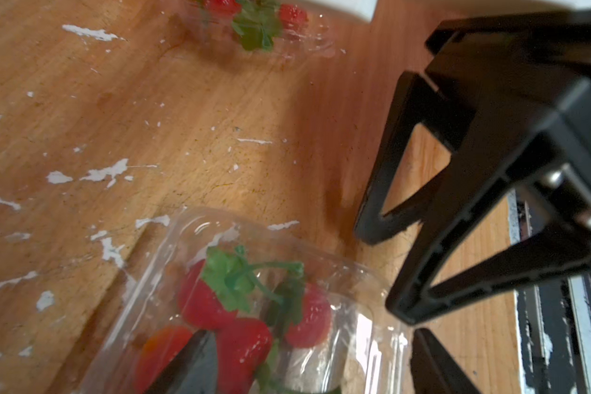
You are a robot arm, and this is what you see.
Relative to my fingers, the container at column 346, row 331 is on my right.
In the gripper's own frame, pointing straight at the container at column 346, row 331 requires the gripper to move down.
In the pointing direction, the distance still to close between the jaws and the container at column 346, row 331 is 40 mm.
